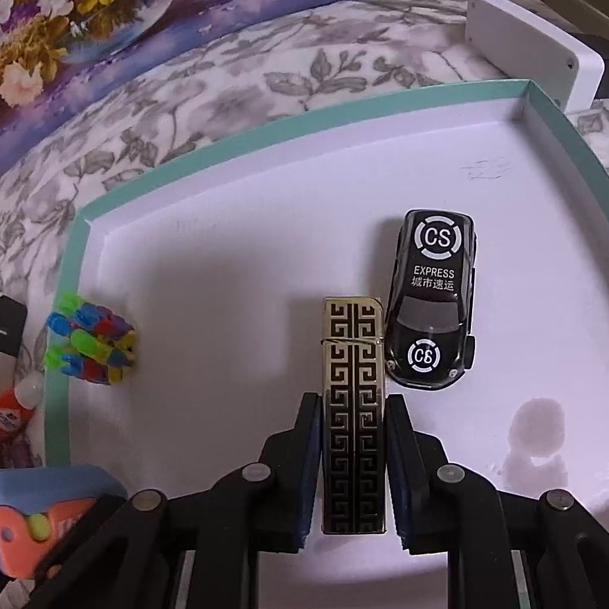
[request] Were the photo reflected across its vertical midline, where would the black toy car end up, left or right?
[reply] Left
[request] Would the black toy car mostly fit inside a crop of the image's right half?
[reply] Yes
